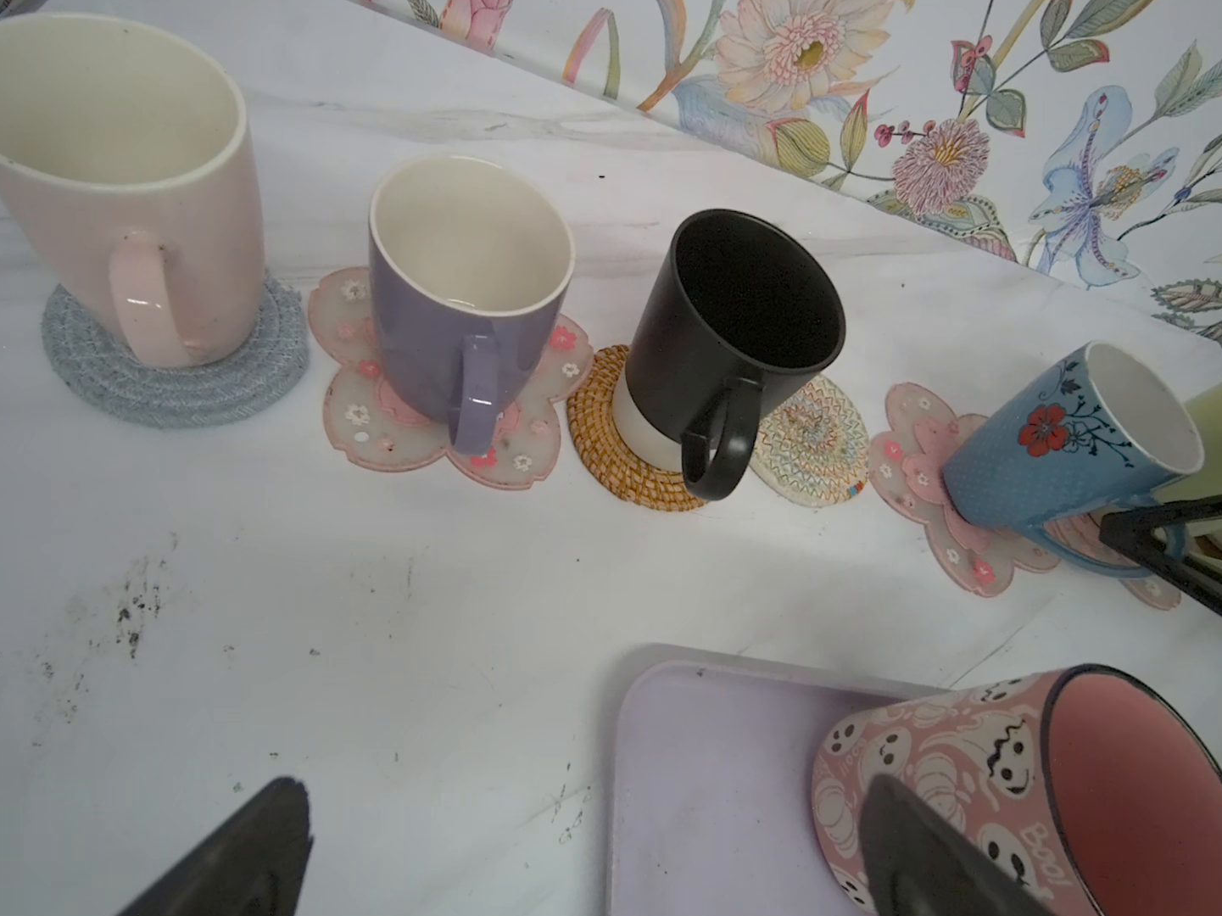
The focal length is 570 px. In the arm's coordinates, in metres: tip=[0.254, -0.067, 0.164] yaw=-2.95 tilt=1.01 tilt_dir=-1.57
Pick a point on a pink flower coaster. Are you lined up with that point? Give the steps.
Pink flower coaster: pixel (917, 452)
Where the gripper would land if it went straight down: (463, 829)
Error right in the image ≈ 0.298 m
Error up in the image ≈ 0.217 m
Image right, in the arm's axes = (cos(yaw), sin(yaw)) = (cos(-2.95), sin(-2.95)) = (-0.982, -0.190)
Image up, in the arm's axes = (-sin(yaw), cos(yaw)) = (0.190, -0.982)
Move = error right × image right + error up × image up = 0.298 × (-0.982, -0.190) + 0.217 × (0.190, -0.982) = (-0.251, -0.270) m
Target = tip + move = (0.254, -0.067) + (-0.251, -0.270) = (0.003, -0.337) m
Length of the move = √((-0.251)² + (-0.270)²) = 0.369 m
Lined up (within 0.02 m)? 0.369 ≥ 0.02, so no
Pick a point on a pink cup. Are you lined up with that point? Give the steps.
Pink cup: pixel (1100, 829)
Where the gripper would land if it went straight down: (463, 829)
Error right in the image ≈ 0.233 m
Error up in the image ≈ -0.001 m
Image right, in the arm's axes = (cos(yaw), sin(yaw)) = (cos(-2.95), sin(-2.95)) = (-0.982, -0.190)
Image up, in the arm's axes = (-sin(yaw), cos(yaw)) = (0.190, -0.982)
Move = error right × image right + error up × image up = 0.233 × (-0.982, -0.190) + (-0.001) × (0.190, -0.982) = (-0.229, -0.043) m
Target = tip + move = (0.254, -0.067) + (-0.229, -0.043) = (0.025, -0.110) m
Length of the move = √((-0.229)² + (-0.043)²) = 0.233 m
Lined up (within 0.02 m)? 0.233 ≥ 0.02, so no
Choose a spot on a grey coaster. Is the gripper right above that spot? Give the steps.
Grey coaster: pixel (175, 397)
Where the gripper would land if it went straight down: (463, 829)
Error right in the image ≈ -0.144 m
Error up in the image ≈ 0.159 m
Image right, in the arm's axes = (cos(yaw), sin(yaw)) = (cos(-2.95), sin(-2.95)) = (-0.982, -0.190)
Image up, in the arm's axes = (-sin(yaw), cos(yaw)) = (0.190, -0.982)
Move = error right × image right + error up × image up = -0.144 × (-0.982, -0.190) + 0.159 × (0.190, -0.982) = (0.172, -0.129) m
Target = tip + move = (0.254, -0.067) + (0.172, -0.129) = (0.426, -0.196) m
Length of the move = √(0.172² + (-0.129)²) = 0.215 m
Lined up (within 0.02 m)? 0.215 ≥ 0.02, so no
